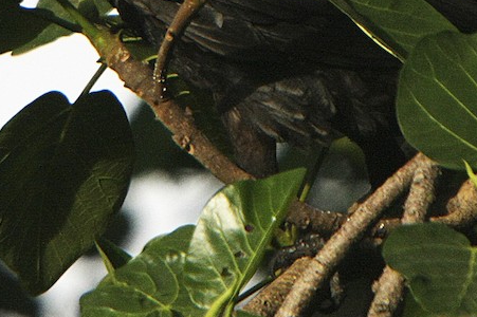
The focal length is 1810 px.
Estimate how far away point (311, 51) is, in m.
1.45
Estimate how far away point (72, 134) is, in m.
1.26
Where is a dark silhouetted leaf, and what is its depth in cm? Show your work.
Pixel: (54, 182)
Endpoints: (13, 271), (99, 91)
Apparent size = √((99 - 13)² + (271 - 91)²) = 199 px
Real size ≈ 13.8 cm
Depth = focal length × real size / apparent size = 1810 × 13.8 / 199 = 125.5 cm
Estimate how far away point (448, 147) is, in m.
0.99
